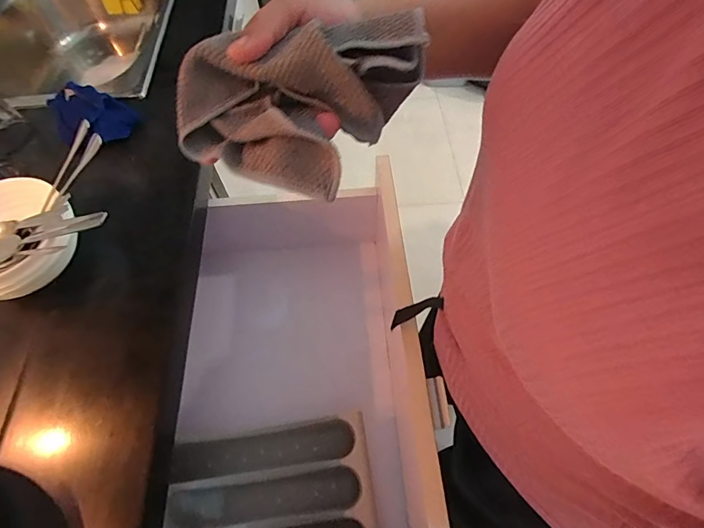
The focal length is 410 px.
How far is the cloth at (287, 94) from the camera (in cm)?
25.4
